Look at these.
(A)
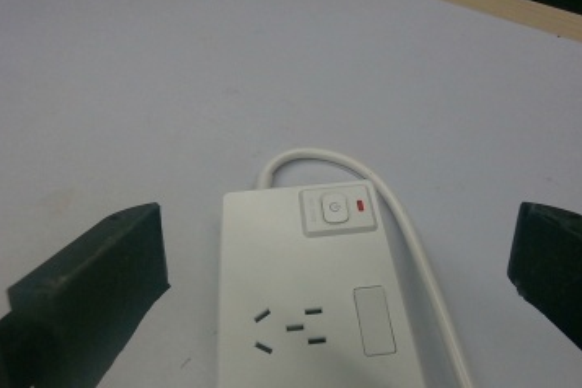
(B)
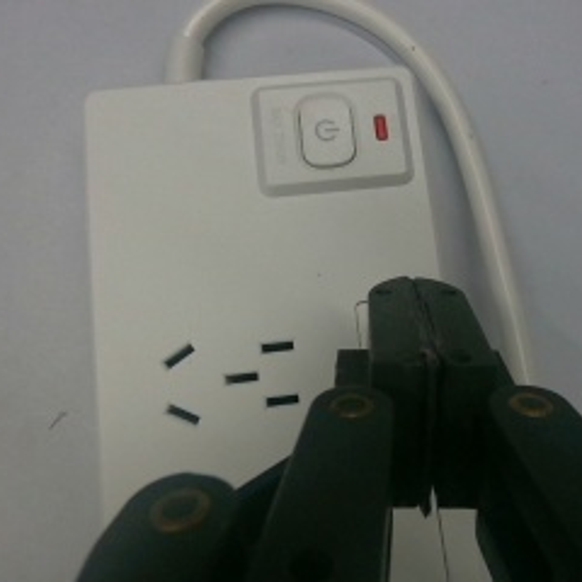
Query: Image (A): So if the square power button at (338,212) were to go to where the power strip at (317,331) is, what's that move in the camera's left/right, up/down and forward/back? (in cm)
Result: Left 1.2 cm; down 5.0 cm; back 3.0 cm
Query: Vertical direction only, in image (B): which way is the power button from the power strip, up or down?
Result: Up
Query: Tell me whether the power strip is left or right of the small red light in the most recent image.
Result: Left
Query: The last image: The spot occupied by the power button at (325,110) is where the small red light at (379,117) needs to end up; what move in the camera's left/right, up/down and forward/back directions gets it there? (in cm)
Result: Left 1.3 cm; up 0.2 cm; back 0.1 cm
